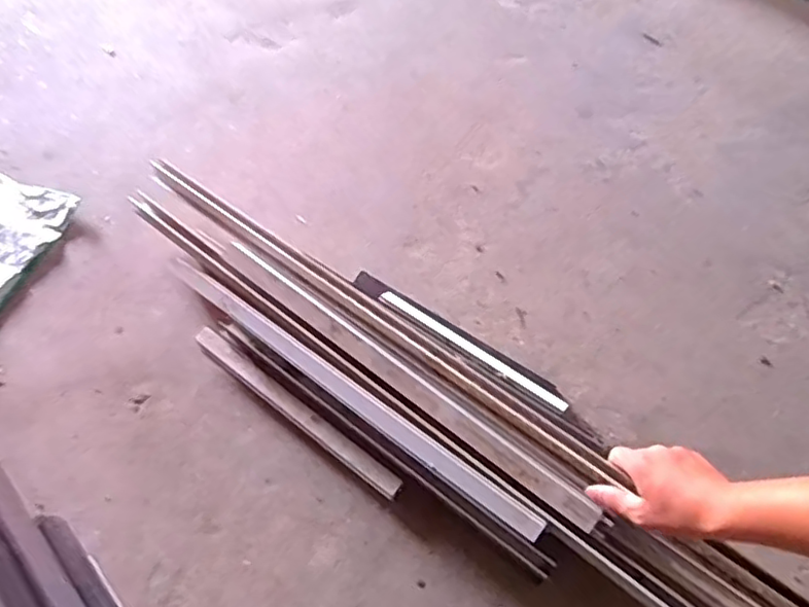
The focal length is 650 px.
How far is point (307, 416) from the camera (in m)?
0.789
